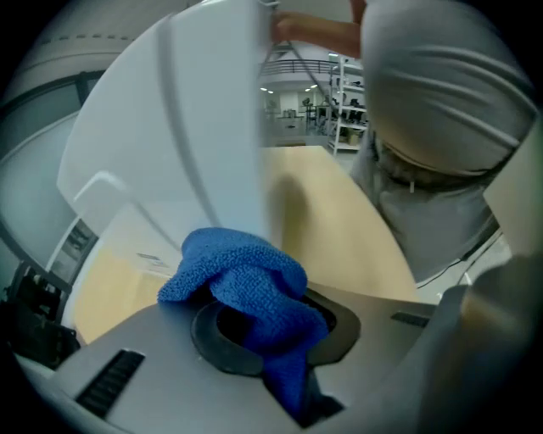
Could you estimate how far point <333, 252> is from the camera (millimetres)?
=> 238 millimetres
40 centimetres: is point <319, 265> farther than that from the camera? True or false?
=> false
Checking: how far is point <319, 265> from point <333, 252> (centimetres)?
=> 4.2 centimetres
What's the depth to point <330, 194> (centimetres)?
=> 36.4 centimetres
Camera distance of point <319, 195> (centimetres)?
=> 36.4 centimetres
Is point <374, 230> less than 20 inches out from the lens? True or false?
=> true
